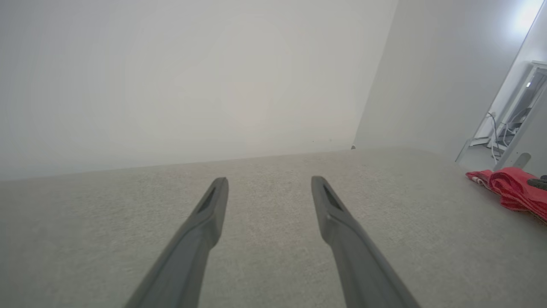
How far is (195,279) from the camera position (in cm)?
6.4

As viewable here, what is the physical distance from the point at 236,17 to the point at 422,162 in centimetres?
46.2

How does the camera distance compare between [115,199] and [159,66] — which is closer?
[115,199]

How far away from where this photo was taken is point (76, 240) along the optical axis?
0.19 meters

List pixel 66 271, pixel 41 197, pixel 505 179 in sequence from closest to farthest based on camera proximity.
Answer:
pixel 66 271 → pixel 41 197 → pixel 505 179

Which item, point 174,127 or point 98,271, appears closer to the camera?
point 98,271

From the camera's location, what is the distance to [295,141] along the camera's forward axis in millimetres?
602

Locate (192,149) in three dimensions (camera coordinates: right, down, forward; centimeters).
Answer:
(-18.6, 0.7, 47.9)

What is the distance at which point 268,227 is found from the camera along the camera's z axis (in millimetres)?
221

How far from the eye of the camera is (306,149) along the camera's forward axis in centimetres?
63.3

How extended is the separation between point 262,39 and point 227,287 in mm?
441

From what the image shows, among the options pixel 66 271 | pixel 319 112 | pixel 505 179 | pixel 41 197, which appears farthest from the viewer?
pixel 319 112

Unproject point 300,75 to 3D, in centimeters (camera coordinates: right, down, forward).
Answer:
(6.6, -17.6, 52.1)

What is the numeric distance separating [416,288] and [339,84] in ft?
1.66

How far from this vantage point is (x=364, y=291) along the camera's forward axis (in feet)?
0.18

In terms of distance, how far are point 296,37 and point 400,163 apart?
1.134 feet

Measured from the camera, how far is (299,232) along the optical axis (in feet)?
0.72

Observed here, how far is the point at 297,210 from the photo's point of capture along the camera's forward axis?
0.25 metres

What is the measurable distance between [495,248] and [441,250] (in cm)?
7.9

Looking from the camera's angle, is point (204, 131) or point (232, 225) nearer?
point (232, 225)

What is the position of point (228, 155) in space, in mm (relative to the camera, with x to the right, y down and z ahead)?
(-114, 21, 525)

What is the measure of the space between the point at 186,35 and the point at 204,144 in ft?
0.74

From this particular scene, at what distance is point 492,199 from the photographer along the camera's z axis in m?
0.32
